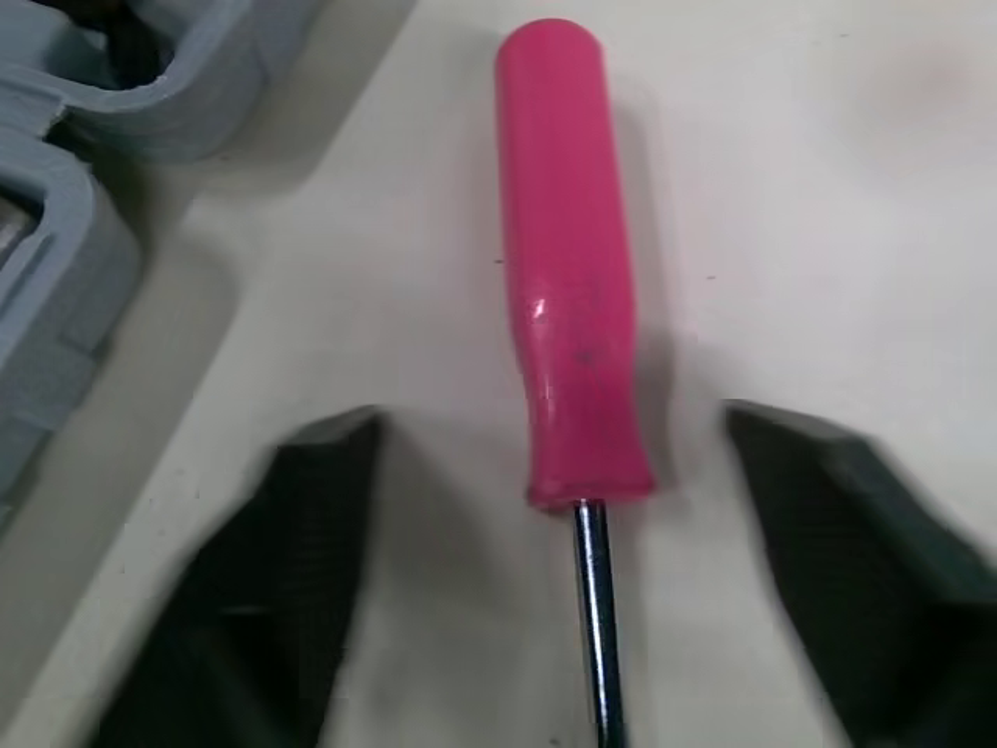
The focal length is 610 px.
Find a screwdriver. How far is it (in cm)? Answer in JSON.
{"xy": [569, 281], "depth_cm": 9.6}
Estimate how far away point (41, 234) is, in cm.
8.9
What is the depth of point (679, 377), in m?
0.102
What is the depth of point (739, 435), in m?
0.094
